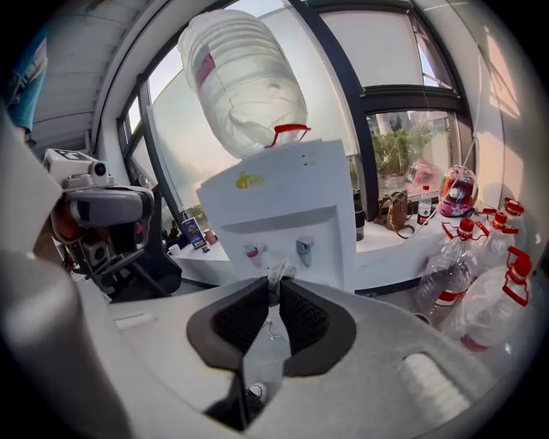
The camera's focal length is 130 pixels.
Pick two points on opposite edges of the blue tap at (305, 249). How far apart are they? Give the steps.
Physical span: about 5.8 cm
Endpoints: (305, 237), (305, 267)
Span in the image = 267 - 237 = 30 px
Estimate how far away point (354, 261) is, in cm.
22.1
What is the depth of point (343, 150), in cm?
15.4
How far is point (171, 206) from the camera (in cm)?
114.2
